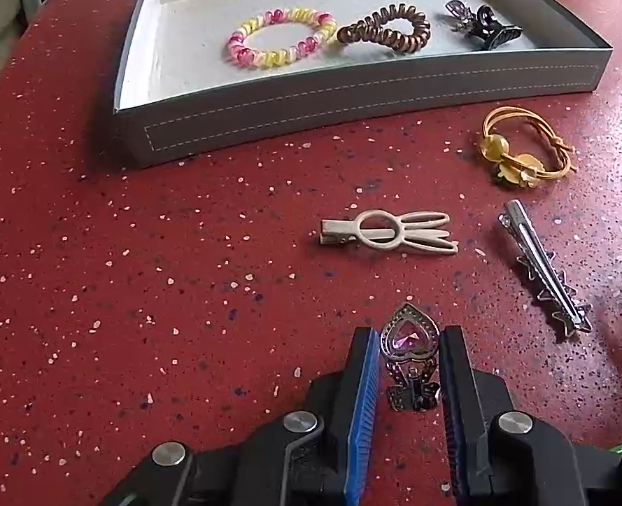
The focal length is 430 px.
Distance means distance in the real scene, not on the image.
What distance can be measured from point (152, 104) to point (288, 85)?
6.2 cm

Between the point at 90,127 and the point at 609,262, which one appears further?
the point at 90,127

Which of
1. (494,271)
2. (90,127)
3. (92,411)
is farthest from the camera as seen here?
(90,127)

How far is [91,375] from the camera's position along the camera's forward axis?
14.9 cm

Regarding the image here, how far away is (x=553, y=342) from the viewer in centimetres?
14.4

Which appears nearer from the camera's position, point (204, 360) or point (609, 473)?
point (609, 473)

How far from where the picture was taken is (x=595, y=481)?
0.184 feet

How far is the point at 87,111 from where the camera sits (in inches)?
9.42

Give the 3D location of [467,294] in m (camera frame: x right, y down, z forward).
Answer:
(0.060, 0.016, 0.159)

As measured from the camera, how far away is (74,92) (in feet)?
0.833

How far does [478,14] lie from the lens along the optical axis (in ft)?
0.772

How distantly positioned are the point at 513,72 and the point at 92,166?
23.6 cm

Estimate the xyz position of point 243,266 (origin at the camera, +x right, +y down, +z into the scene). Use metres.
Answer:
(-0.027, 0.006, 0.171)

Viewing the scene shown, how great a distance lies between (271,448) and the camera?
0.073 metres

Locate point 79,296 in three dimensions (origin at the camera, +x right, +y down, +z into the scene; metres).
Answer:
(-0.102, 0.019, 0.168)

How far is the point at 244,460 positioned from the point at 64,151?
22.2 centimetres

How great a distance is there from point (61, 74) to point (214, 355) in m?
0.260

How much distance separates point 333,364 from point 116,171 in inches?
5.81

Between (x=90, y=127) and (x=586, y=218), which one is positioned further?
(x=90, y=127)

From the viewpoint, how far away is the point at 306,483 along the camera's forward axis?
6.9cm

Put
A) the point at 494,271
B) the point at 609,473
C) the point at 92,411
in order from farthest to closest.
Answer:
the point at 494,271 → the point at 92,411 → the point at 609,473

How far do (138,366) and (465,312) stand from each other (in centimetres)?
12.6

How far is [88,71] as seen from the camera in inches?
10.54
